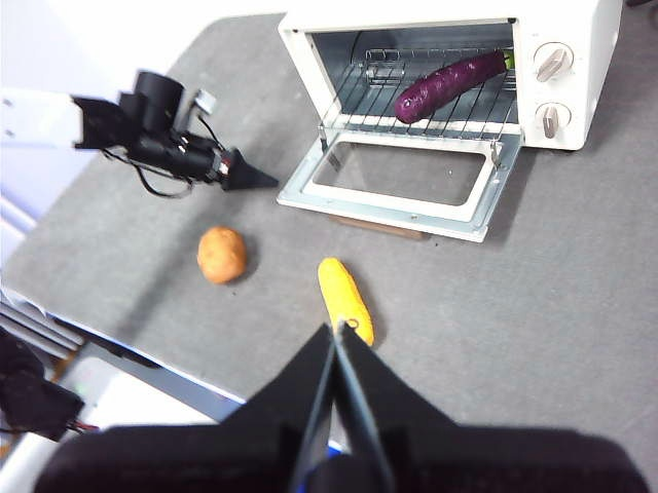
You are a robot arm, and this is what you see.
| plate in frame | 0 |
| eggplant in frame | 1 |
